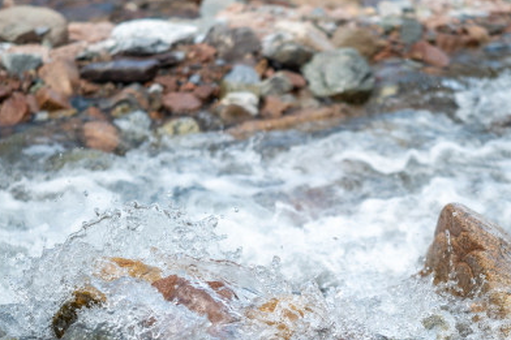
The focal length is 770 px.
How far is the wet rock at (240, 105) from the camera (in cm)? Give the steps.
Edges: (215, 107), (259, 107)
Actual size ≈ 28.7 cm
Size in pixels = 259 - 215 = 44 px
Depth = focal length × actual size / size in pixels = 770 × 28.7 / 44 = 502.2 cm
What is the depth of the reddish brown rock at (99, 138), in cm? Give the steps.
Edges: (81, 139), (121, 139)
Actual size ≈ 24.0 cm
Size in pixels = 121 - 81 = 40 px
Depth = focal length × actual size / size in pixels = 770 × 24.0 / 40 = 462.0 cm
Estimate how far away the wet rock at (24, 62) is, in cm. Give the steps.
Edges: (1, 63), (42, 63)
Actual size ≈ 27.5 cm
Size in pixels = 42 - 1 = 41 px
Depth = focal length × actual size / size in pixels = 770 × 27.5 / 41 = 516.5 cm
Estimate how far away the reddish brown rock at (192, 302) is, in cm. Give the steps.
Edges: (154, 280), (233, 319)
Actual size ≈ 31.7 cm
Size in pixels = √((233 - 154)² + (319 - 280)²) = 88 px
Depth = focal length × actual size / size in pixels = 770 × 31.7 / 88 = 277.4 cm
